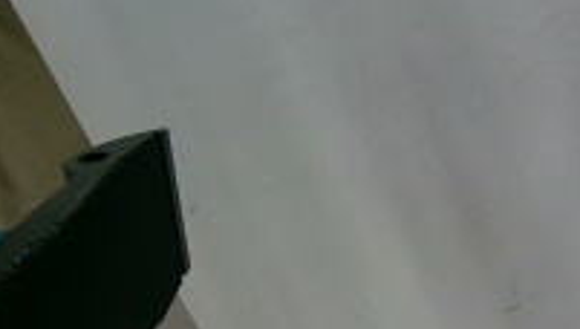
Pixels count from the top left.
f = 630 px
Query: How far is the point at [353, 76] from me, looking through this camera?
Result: 0.193 m
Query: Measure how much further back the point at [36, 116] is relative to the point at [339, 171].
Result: 0.159 m
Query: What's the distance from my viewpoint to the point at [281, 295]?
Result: 0.212 m
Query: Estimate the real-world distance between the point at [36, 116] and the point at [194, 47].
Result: 0.187 m
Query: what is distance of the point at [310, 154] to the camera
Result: 0.200 m
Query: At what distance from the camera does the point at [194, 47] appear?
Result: 0.202 m
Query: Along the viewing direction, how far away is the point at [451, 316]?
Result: 0.201 m
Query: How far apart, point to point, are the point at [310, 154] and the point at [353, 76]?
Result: 0.028 m
